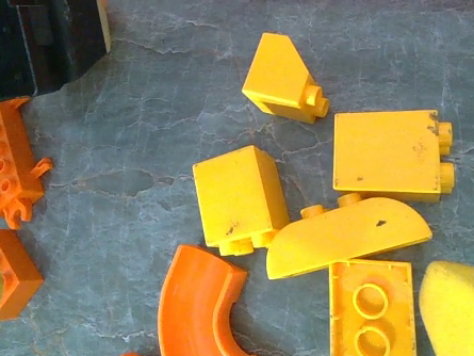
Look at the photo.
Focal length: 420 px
[request] Find the true width of the yellow cube.
1: 2.9cm 2: 4.2cm 3: 1.5cm 4: 2.1cm
[reply] 2: 4.2cm
[request] The orange arch — depth?
1: 19.1cm 2: 31.4cm
[reply] 1: 19.1cm
[request] At what distance from the camera does the yellow cube appear?
1: 9.0cm 2: 26.2cm 3: 12.8cm 4: 18.3cm
[reply] 4: 18.3cm
